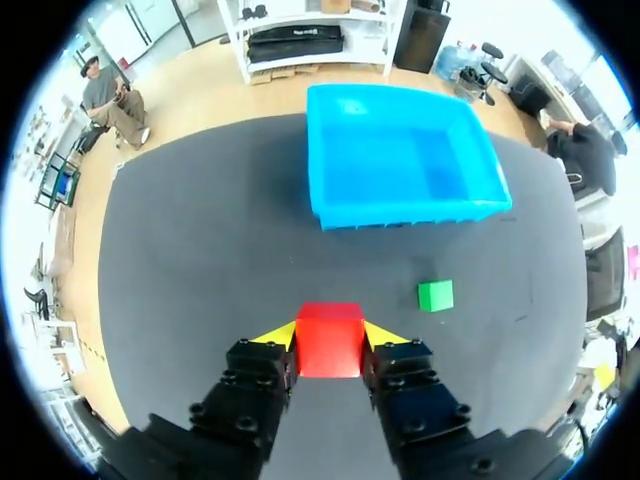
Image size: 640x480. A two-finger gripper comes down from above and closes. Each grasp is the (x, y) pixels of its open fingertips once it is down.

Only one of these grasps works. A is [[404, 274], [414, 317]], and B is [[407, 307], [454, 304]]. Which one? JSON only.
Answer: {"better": "B", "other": "slips"}

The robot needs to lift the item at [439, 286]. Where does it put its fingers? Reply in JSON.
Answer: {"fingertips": [[422, 265], [438, 324]]}

